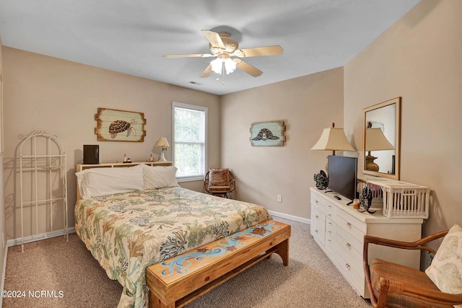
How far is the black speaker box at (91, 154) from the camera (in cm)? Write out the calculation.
Edge pixels: (91, 144), (91, 164)
True size ≈ 29.7 cm
Size in pixels = 164 − 144 = 20 px
Focal length ≈ 220 px
Distance from the camera = focal length × true size / size in pixels = 220 × 29.7 / 20 = 326.7 cm
